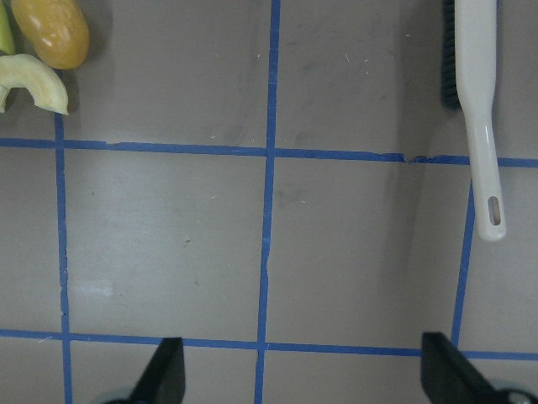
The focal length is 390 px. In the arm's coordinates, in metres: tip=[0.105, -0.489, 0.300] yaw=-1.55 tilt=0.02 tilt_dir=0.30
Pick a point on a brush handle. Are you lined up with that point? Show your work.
Brush handle: pixel (475, 17)
Where the gripper would land: (284, 230)
Offset right in the picture: about 0.185 m
Offset up in the picture: about 0.214 m
Picture right, in the arm's axes = (cos(yaw), sin(yaw)) = (cos(-1.55), sin(-1.55)) = (0.021, -1.000)
Picture up, in the arm's axes = (-sin(yaw), cos(yaw)) = (1.000, 0.021)
Move = offset right * picture right + offset up * picture up = 0.185 * (0.021, -1.000) + 0.214 * (1.000, 0.021) = (0.218, -0.181) m
Goal = tip + move = (0.105, -0.489) + (0.218, -0.181) = (0.323, -0.670) m
Length of the move = sqrt(0.218^2 + (-0.181)^2) = 0.283 m
Lined up (within 0.02 m)? 0.283 >= 0.02, so no
